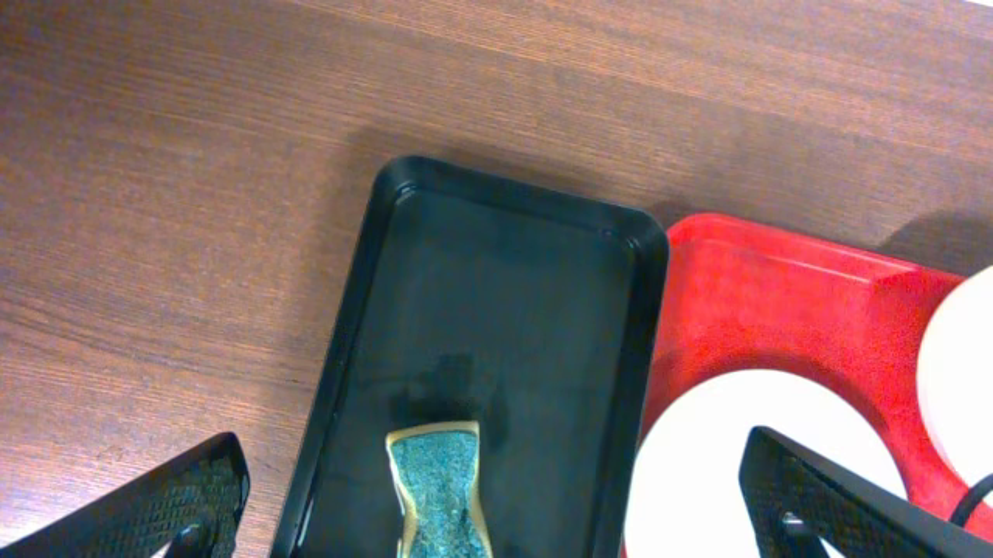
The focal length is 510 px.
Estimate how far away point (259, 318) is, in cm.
32.5
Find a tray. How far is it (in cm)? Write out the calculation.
Pixel: (494, 327)
Opposite edges: (329, 352), (638, 428)
Span in the image = √((638 - 329)² + (428 - 352)²) = 318 px
Physical span ≈ 19.2 cm
Depth = focal length × physical span / span in the image = 510 × 19.2 / 318 = 30.8 cm
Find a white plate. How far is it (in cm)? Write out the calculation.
Pixel: (956, 346)
Opposite edges: (954, 290), (954, 470)
Span in the image = 470 - 290 = 180 px
Physical span ≈ 12.4 cm
Depth = focal length × physical span / span in the image = 510 × 12.4 / 180 = 35.1 cm
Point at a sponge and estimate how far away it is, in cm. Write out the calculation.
Pixel: (432, 450)
Opposite edges: (399, 496), (476, 488)
Span in the image = √((476 - 399)² + (496 - 488)²) = 77 px
Physical span ≈ 4.5 cm
Depth = focal length × physical span / span in the image = 510 × 4.5 / 77 = 29.8 cm
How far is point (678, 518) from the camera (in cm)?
32.3
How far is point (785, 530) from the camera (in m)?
0.083
